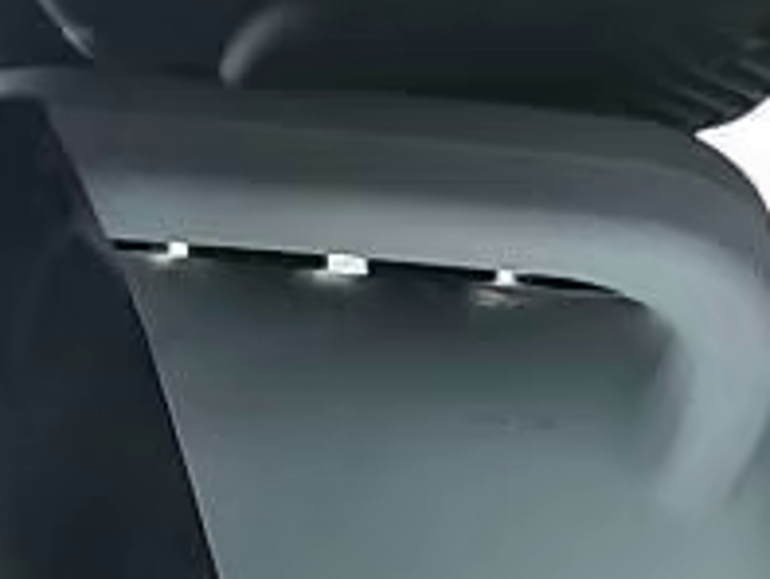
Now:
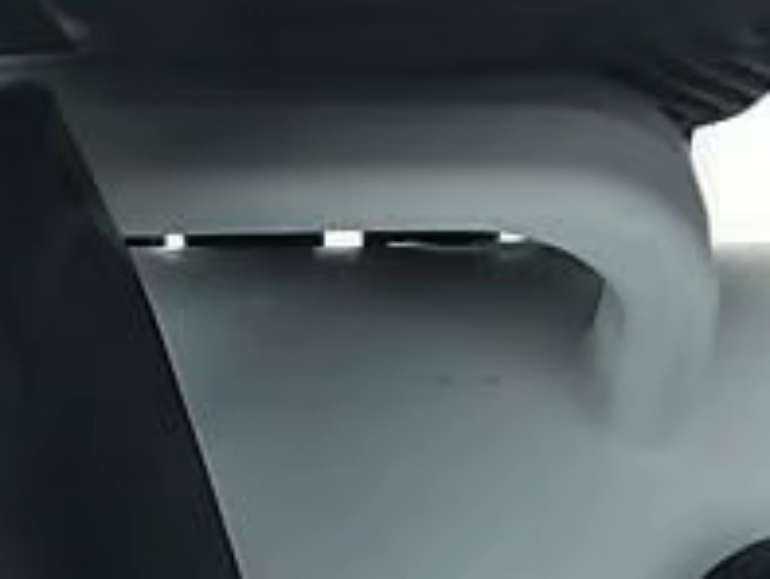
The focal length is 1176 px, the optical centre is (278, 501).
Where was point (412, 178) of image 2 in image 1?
moved
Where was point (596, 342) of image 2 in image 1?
moved
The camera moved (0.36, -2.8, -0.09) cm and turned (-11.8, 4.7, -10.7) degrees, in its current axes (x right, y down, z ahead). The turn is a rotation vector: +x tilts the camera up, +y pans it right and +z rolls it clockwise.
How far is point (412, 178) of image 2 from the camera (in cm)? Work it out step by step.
In image 1: it moved, so can't triangulate
Depth ≈ 6.9 cm
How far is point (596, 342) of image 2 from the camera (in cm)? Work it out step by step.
In image 1: it moved, so can't triangulate
Depth ≈ 8.0 cm
